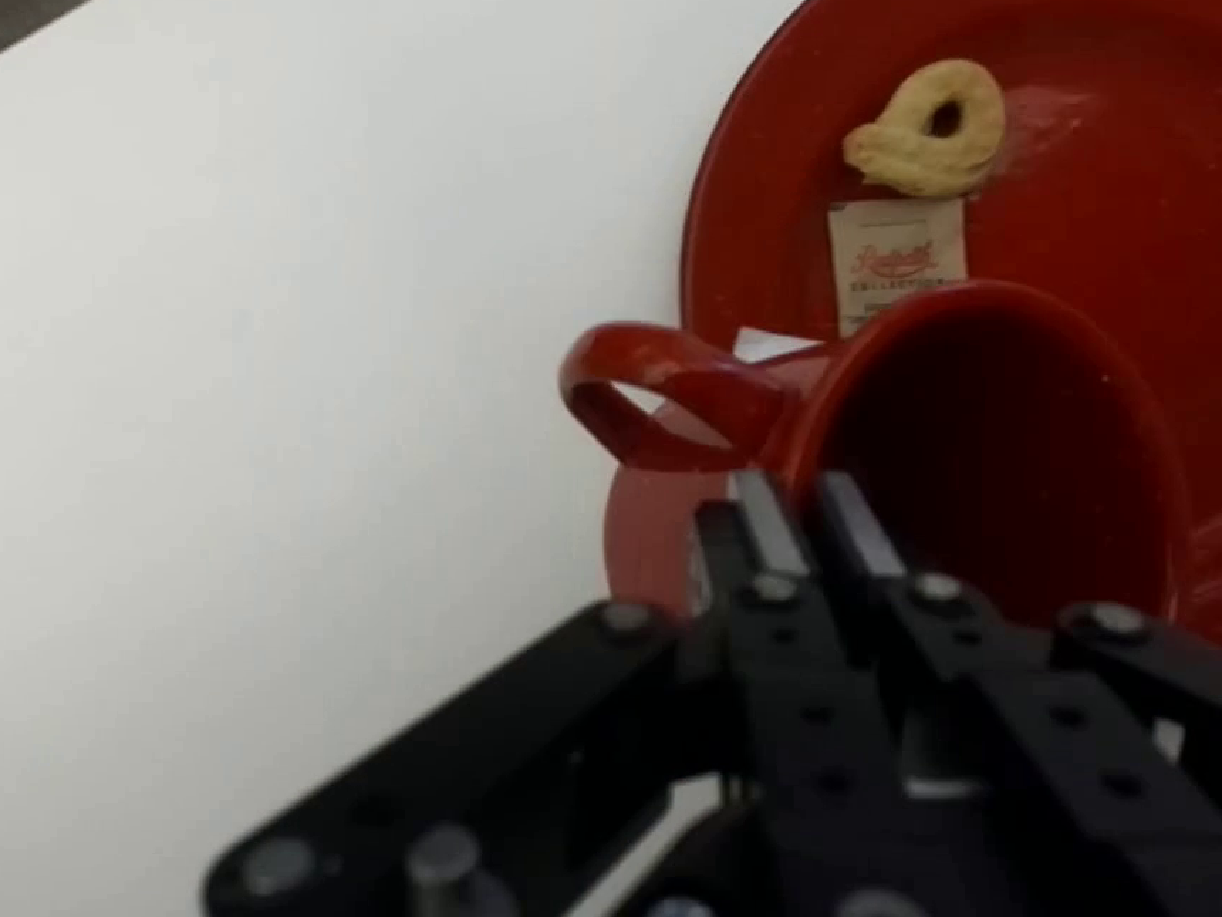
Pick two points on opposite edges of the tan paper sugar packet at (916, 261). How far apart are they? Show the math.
Real size: about 4.2 cm
Edge pixels: (832, 270), (964, 257)
Size in pixels = sqrt((964 - 832)^2 + (270 - 257)^2) = 133 px
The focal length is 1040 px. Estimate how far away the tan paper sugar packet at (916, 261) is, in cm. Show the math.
Depth = focal length * real size / size in pixels = 1040 * 4.2 / 133 = 32.8 cm
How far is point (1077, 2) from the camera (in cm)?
32.8
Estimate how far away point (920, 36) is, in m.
0.330
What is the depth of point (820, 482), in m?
0.165
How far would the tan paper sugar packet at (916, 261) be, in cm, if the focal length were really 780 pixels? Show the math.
Depth = focal length * real size / size in pixels = 780 * 4.2 / 133 = 24.6 cm
